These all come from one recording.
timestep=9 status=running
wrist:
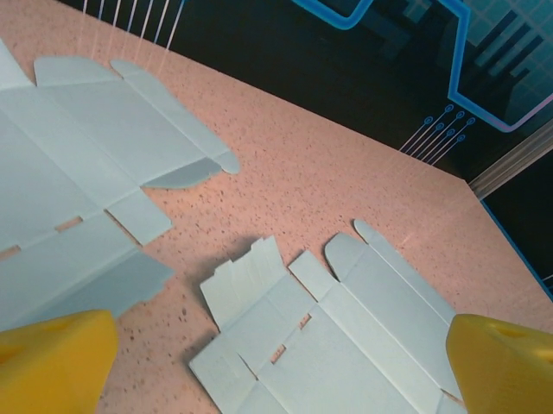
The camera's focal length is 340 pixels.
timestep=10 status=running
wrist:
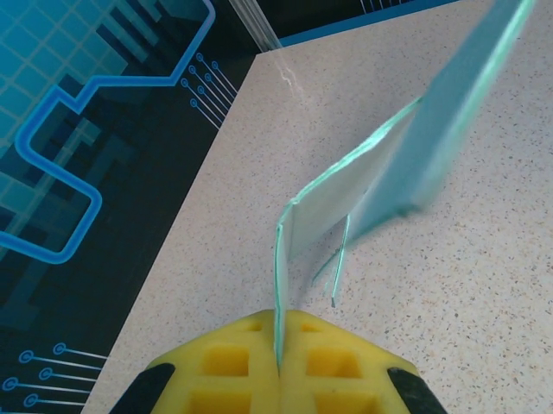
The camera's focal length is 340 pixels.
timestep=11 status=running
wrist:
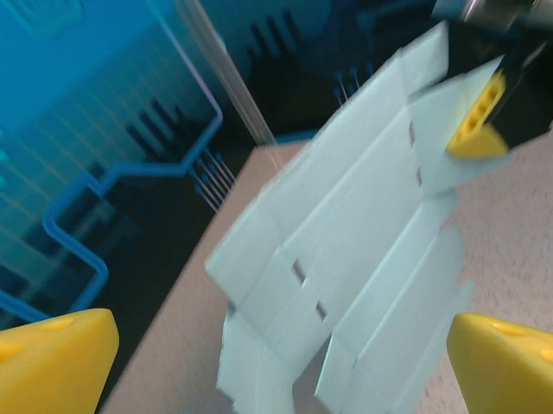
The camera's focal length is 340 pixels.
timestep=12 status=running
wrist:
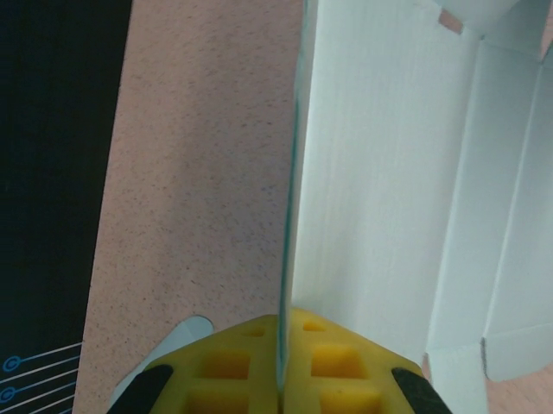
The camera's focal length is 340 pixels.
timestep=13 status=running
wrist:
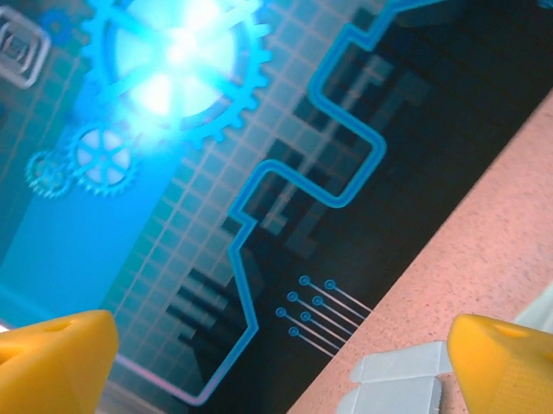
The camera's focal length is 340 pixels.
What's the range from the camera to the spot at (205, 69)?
505 mm

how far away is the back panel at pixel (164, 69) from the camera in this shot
509 mm

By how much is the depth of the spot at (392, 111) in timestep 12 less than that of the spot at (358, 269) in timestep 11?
125 mm

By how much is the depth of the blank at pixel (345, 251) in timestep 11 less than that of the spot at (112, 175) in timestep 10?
337 mm

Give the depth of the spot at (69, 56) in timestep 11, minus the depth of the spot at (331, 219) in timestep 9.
133 mm

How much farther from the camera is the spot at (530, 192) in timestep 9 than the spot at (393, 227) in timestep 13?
224 mm

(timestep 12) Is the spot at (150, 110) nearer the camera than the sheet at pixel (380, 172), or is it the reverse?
the sheet at pixel (380, 172)

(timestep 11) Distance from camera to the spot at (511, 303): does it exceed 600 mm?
nope

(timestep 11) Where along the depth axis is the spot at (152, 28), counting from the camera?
703 mm

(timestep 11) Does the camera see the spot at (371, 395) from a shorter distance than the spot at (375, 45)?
yep

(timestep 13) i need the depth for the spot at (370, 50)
479 mm

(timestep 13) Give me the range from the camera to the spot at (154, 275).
594 mm

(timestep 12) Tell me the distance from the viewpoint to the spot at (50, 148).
405 mm

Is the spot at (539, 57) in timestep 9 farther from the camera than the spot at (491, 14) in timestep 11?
yep

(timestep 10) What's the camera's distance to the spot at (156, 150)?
634 mm

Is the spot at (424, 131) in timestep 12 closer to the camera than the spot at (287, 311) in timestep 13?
yep

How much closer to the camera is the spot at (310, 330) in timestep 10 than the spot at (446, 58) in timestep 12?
56 mm

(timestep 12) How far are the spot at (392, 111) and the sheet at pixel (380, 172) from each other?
24 mm

